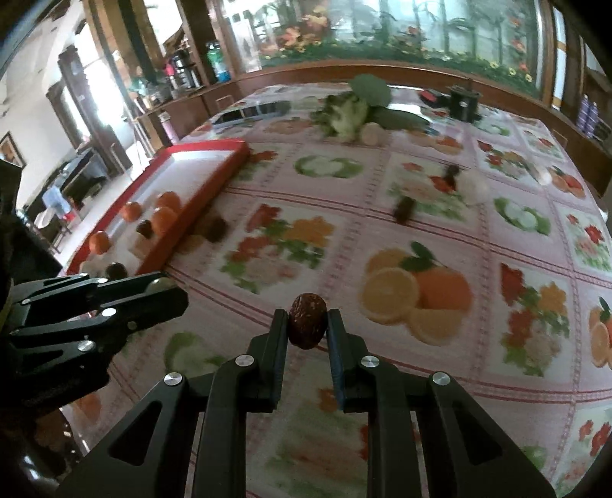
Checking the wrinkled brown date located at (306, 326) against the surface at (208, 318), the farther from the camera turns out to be the surface at (208, 318).
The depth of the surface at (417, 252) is 6.9 in.
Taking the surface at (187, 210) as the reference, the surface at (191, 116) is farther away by 40.2 in.
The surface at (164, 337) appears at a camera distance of 6.6 in.
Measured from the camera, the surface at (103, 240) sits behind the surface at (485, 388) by 5.6 in.
